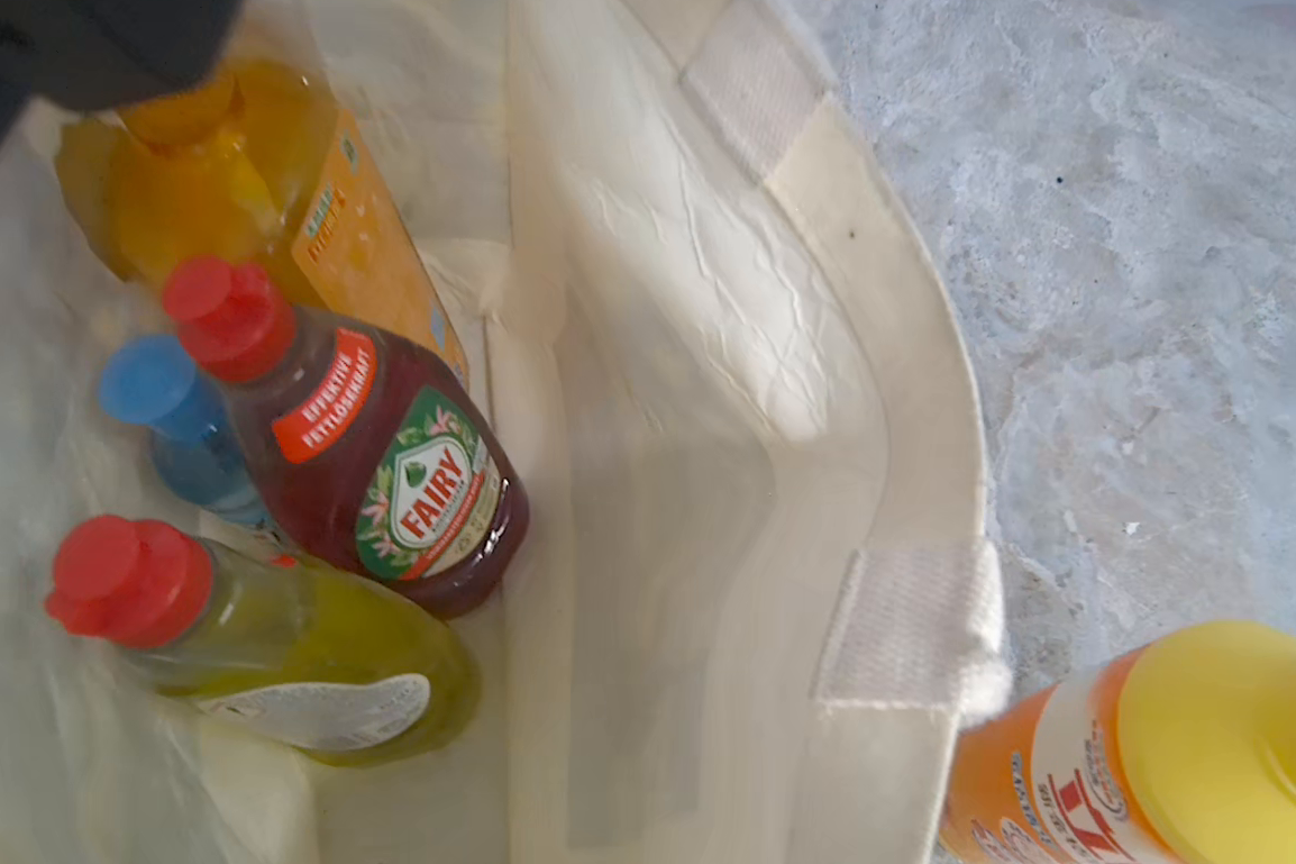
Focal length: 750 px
The dark-red bottle at (382, 475) is approximately 78 mm in width.
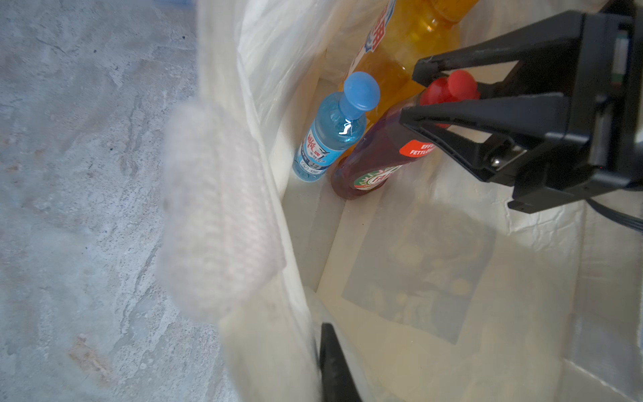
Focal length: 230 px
The small blue bottle at (338, 126) is approximately 47 mm in width.
